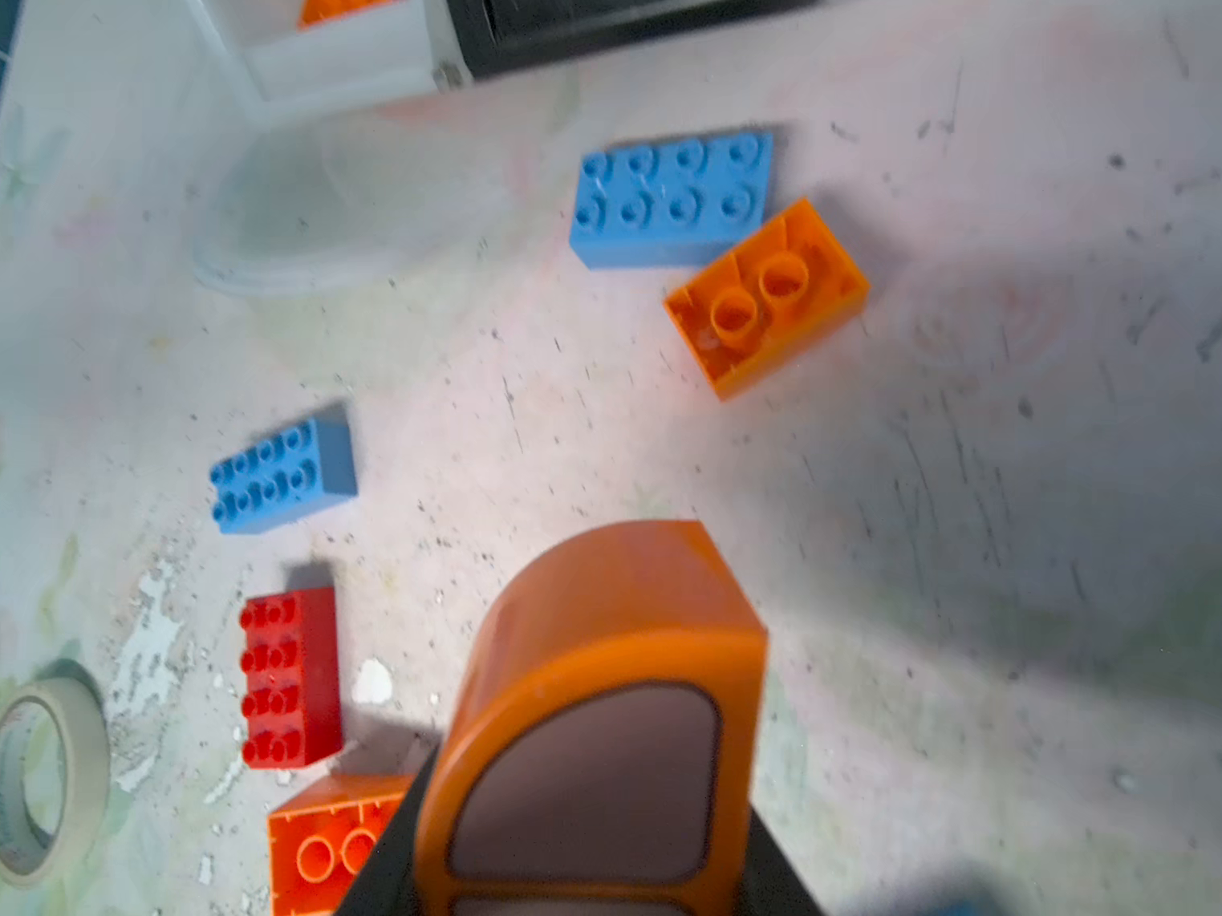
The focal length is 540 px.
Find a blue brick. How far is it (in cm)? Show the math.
Location: (667, 202)
Edge pixels: (575, 203), (766, 197)
Size in the image = √((766 − 575)² + (203 − 197)²) = 191 px
True size ≈ 6.2 cm
Distance = focal length × true size ÷ size in the image = 540 × 6.2 ÷ 191 = 17.5 cm
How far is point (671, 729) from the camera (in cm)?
6.1
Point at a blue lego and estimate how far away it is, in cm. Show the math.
Location: (282, 480)
Edge pixels: (214, 504), (351, 450)
Size in the image = √((351 − 214)² + (504 − 450)²) = 147 px
True size ≈ 6.6 cm
Distance = focal length × true size ÷ size in the image = 540 × 6.6 ÷ 147 = 24.2 cm
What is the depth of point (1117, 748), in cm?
13.2
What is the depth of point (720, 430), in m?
0.18
